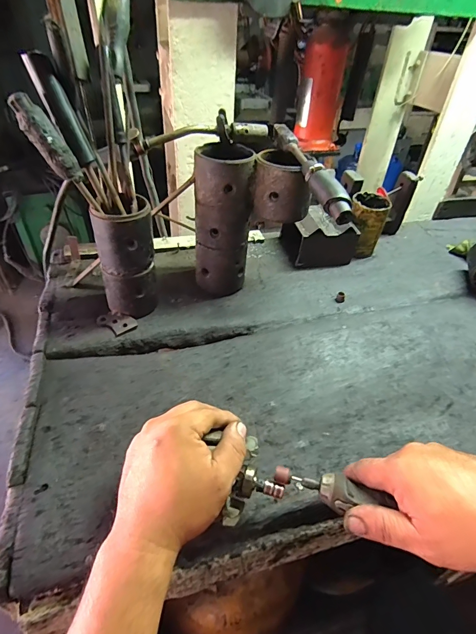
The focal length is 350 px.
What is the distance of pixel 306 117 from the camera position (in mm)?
909

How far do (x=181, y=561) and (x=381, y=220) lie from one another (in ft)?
2.148

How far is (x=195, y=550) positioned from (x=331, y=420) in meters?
0.222

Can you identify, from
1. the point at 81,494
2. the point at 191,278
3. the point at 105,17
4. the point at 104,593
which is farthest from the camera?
the point at 191,278

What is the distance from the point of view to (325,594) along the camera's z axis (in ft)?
3.020

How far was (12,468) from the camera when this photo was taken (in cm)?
38.5

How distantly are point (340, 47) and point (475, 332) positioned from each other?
70.5 cm

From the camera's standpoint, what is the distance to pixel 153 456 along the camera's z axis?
29.8 centimetres

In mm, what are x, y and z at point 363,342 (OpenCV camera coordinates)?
(201, 41, 567)

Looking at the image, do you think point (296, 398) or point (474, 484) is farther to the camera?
point (296, 398)

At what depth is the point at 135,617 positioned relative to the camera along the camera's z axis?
0.249 m

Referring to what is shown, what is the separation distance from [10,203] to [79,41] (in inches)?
61.28

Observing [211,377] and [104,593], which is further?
[211,377]

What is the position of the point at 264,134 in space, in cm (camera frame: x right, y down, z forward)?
(4.1, -28.2, 54.5)

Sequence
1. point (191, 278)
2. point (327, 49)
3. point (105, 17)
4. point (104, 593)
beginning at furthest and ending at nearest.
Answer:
1. point (327, 49)
2. point (191, 278)
3. point (105, 17)
4. point (104, 593)

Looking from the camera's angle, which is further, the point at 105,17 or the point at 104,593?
the point at 105,17

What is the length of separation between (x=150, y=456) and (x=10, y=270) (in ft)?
6.609

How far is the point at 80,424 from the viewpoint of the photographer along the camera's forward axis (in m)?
0.437

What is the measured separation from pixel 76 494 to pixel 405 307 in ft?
1.934

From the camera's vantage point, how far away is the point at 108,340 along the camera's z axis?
0.542 meters

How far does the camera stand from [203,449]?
0.309 meters

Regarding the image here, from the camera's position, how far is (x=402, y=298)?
0.662m

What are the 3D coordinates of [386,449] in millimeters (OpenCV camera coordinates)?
(182, 164, 435)
